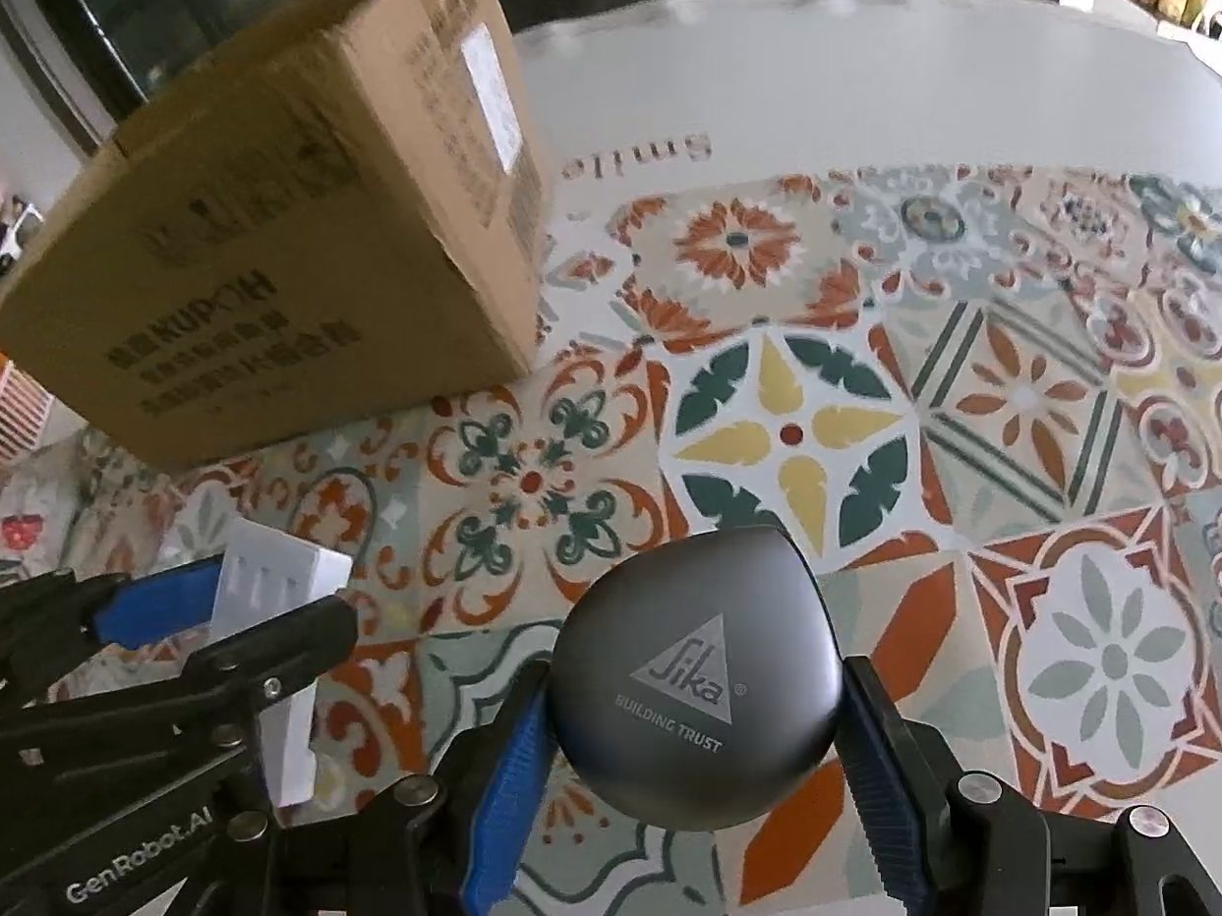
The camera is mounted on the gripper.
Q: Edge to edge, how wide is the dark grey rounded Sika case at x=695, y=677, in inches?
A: 2.0
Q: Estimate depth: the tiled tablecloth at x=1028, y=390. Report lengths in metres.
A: 0.200
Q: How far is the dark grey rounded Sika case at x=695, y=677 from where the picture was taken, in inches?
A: 3.8
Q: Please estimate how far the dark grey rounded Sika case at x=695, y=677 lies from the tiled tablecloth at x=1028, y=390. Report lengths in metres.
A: 0.178
